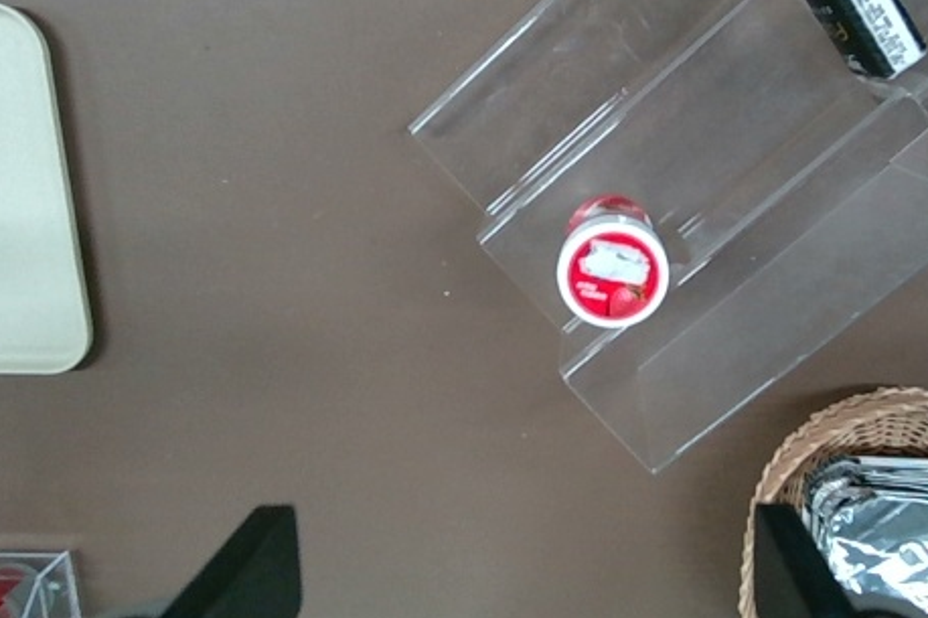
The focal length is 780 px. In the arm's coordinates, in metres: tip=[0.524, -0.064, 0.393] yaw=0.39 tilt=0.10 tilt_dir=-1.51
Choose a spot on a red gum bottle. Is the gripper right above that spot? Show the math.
Red gum bottle: at (614, 264)
Going straight down, the gripper lands at: (575, 248)
Error right in the picture: about 0.018 m
Error up in the picture: about -0.008 m
Picture right, in the arm's axes = (cos(yaw), sin(yaw)) = (cos(0.39), sin(0.39)) = (0.925, 0.380)
Picture up, in the arm's axes = (-sin(yaw), cos(yaw)) = (-0.380, 0.925)
Move = error right * picture right + error up * picture up = 0.018 * (0.925, 0.380) + (-0.008) * (-0.380, 0.925) = (0.020, -0.001) m
New position = tip + move = (0.524, -0.064) + (0.020, -0.001) = (0.544, -0.065) m
Distance to move = sqrt(0.020^2 + (-0.001)^2) = 0.02002 m
Lined up (within 0.02 m)? 0.02002 >= 0.02, so no
